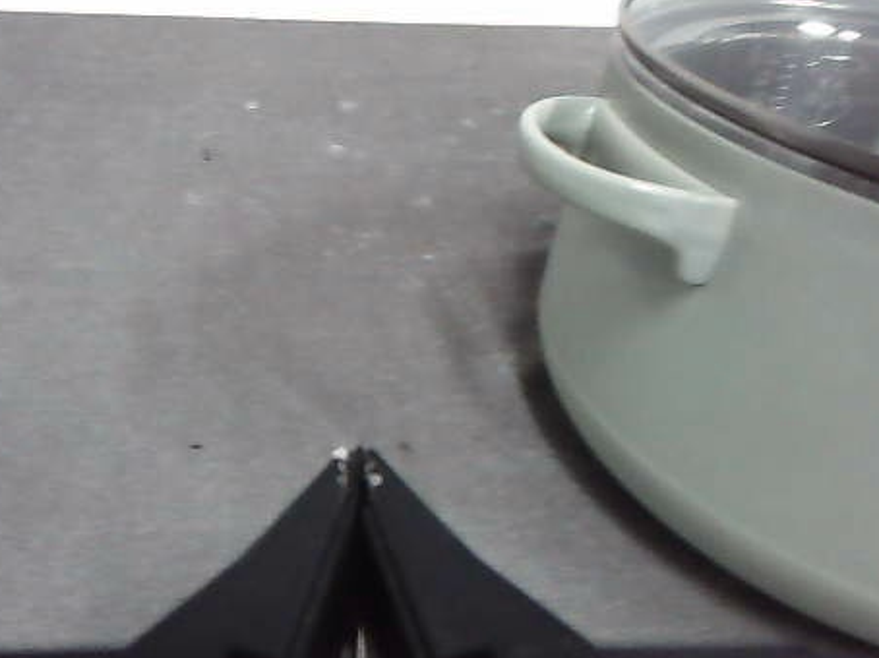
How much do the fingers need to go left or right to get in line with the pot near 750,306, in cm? 10.0 cm to the right
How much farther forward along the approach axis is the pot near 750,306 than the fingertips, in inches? 3.7 in
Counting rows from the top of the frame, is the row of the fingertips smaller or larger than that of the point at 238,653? smaller
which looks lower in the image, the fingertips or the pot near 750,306 the fingertips
